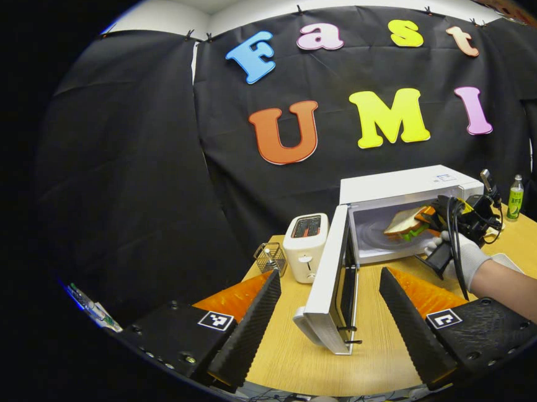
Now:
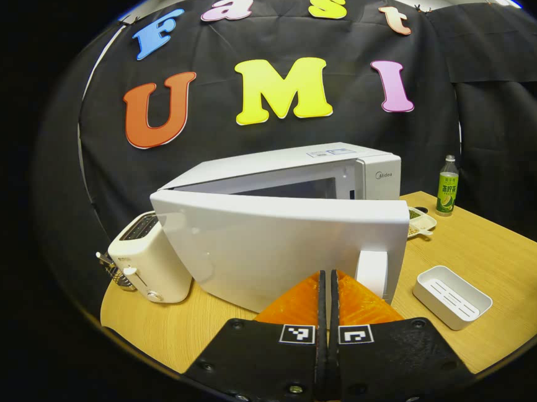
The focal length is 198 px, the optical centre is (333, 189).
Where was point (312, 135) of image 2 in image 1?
[416, 156]
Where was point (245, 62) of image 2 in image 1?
[356, 94]
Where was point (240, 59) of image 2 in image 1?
[351, 90]
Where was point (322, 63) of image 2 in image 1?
[417, 93]
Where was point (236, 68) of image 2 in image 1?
[350, 99]
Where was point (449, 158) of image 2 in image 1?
[517, 177]
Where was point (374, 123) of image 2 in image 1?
[462, 144]
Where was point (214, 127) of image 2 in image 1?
[340, 149]
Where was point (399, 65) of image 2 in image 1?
[476, 90]
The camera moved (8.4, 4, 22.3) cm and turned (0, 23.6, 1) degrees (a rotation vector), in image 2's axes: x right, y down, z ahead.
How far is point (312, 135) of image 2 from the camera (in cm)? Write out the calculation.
Same point in image 1: (416, 156)
Lens distortion: too large to triangulate
Depth ≈ 65.6 cm
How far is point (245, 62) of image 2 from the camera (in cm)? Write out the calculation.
Same point in image 1: (356, 94)
Lens distortion: too large to triangulate
Depth ≈ 49.3 cm
